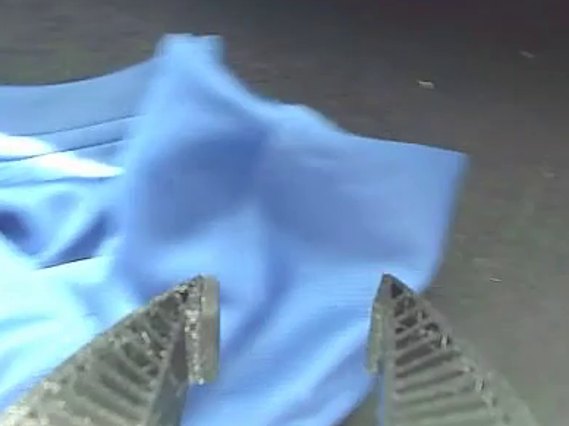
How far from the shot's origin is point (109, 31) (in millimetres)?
225

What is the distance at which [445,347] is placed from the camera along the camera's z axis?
0.368ft

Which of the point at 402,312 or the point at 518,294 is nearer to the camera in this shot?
the point at 402,312

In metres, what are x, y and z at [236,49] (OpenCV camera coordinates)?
(-0.016, -0.056, 0.226)

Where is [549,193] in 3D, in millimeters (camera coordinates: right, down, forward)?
(87, -6, 227)

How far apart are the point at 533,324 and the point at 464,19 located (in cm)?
10.4

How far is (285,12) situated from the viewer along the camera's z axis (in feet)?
0.749

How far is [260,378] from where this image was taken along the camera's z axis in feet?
0.673

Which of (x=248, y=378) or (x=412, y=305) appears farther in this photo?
(x=248, y=378)

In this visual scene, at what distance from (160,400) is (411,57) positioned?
16.2 cm

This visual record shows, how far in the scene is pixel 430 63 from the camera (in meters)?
0.229

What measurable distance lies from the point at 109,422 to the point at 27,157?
14.7 centimetres

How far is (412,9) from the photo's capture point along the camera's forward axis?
23.0 centimetres

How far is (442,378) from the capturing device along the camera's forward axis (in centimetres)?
10.4

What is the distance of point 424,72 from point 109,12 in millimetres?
110

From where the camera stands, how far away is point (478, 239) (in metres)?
0.224

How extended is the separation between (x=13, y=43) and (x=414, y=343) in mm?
178

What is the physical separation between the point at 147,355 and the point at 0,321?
4.36 inches

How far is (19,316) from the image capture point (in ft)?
0.656

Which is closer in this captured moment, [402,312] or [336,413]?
[402,312]

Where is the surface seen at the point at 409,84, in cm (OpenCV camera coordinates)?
(4.2, -4.4, 22.8)
